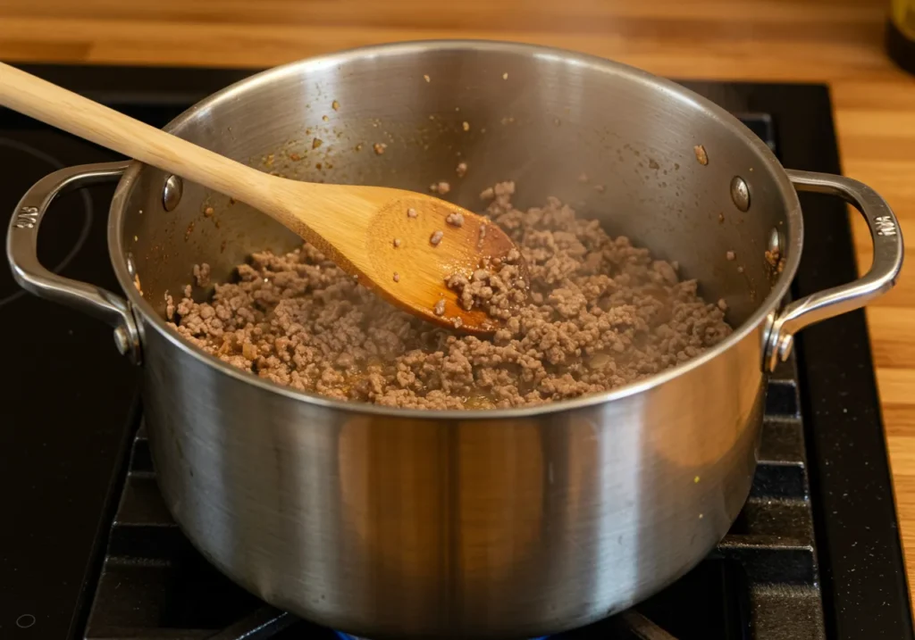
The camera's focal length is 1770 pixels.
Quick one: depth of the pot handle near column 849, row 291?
~62 centimetres
